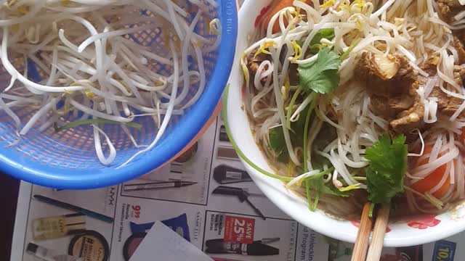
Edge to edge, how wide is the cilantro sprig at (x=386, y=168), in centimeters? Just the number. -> 2.5
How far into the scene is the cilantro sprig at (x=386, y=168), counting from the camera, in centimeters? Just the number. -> 52.3
